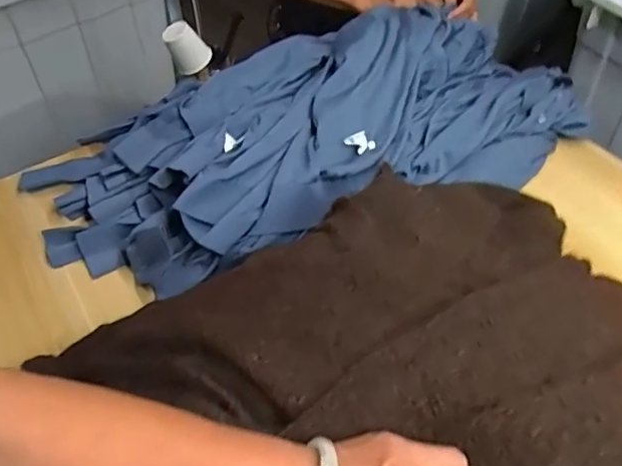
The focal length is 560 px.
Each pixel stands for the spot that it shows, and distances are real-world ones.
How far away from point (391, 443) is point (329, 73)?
556 millimetres

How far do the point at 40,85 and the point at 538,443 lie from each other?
139.3 cm

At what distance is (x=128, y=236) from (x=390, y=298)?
1.404ft

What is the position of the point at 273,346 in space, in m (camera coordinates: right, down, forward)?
(-0.029, 0.087, 0.439)

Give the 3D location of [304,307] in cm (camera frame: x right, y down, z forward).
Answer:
(-0.6, 5.9, 45.6)

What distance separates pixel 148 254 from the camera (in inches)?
28.76

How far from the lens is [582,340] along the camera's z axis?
453 mm

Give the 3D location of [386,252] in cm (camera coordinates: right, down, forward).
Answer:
(6.9, 1.7, 52.1)

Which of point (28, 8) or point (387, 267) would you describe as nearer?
point (387, 267)

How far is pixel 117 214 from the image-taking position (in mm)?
789

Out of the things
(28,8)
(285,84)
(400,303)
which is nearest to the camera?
(400,303)

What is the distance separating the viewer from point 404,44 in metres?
0.877

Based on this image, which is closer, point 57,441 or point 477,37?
point 57,441

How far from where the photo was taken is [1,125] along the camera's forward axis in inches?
55.85

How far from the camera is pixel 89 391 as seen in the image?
1.177 feet

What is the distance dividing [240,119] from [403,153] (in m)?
0.234

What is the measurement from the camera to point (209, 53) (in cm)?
86.1

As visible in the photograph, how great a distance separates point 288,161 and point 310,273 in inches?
11.60

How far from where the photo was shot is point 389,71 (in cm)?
84.2

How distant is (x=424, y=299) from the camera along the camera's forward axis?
48.2cm

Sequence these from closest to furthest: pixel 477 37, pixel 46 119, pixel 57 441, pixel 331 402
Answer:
1. pixel 57 441
2. pixel 331 402
3. pixel 477 37
4. pixel 46 119

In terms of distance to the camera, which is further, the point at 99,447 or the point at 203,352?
the point at 203,352

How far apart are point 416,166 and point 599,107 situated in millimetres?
713
